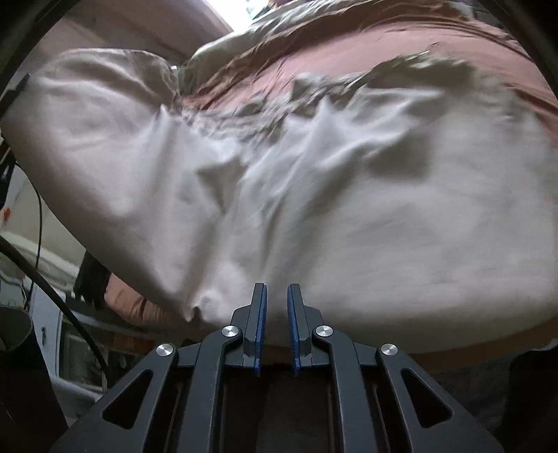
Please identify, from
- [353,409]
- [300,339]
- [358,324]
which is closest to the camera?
[353,409]

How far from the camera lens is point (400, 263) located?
4.20 inches

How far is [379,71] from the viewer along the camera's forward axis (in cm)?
17.8

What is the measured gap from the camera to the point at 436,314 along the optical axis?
8.6 cm

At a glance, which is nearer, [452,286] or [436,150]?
[452,286]

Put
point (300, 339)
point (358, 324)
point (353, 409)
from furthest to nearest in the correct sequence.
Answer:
point (358, 324), point (300, 339), point (353, 409)

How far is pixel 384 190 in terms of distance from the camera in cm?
12.9

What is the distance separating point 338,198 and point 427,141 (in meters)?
0.089

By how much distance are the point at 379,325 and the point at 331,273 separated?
4.1cm

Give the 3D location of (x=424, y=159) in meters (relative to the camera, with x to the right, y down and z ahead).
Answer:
(0.106, -0.055, 0.125)

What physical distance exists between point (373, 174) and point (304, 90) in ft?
0.667

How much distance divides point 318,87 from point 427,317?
0.284 m

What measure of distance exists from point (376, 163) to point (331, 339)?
122 mm

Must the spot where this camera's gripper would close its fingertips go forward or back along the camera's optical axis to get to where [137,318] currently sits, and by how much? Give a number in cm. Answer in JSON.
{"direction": "forward", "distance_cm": 22.6}

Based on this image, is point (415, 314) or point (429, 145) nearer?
point (415, 314)

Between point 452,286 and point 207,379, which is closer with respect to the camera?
point 207,379

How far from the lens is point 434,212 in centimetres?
10.8

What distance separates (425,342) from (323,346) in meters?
0.065

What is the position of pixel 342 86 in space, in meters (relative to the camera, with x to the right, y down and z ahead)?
(0.079, -0.181, 0.212)

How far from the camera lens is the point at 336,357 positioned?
6.5 cm

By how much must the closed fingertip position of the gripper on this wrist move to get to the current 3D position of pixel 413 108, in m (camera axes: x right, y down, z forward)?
(0.120, -0.150, 0.012)

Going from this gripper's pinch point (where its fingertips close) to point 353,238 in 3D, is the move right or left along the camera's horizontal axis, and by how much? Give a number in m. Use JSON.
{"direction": "right", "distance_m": 0.045}

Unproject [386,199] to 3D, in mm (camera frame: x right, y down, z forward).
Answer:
(69, -23, 126)

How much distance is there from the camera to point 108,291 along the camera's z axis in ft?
1.471

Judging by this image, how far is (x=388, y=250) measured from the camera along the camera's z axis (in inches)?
4.48

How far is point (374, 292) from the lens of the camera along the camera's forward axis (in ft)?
0.346

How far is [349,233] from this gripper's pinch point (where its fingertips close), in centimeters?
5.8
